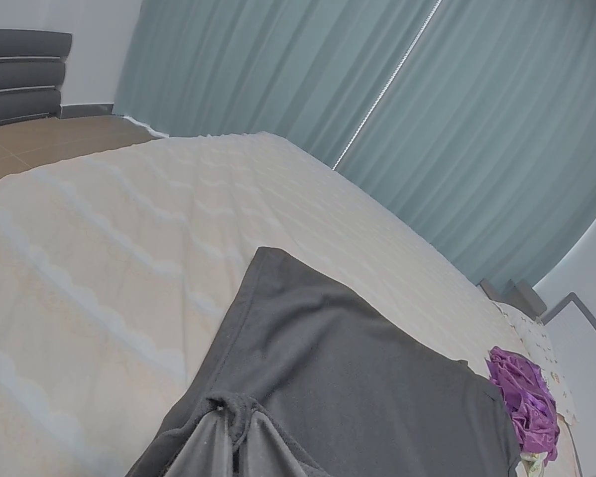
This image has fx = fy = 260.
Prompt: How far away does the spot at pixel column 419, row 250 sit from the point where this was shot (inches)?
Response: 39.6

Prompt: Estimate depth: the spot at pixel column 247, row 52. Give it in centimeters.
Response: 139.4

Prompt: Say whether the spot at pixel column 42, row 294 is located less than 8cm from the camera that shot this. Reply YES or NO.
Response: NO

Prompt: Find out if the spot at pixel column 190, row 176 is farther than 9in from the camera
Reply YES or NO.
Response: YES

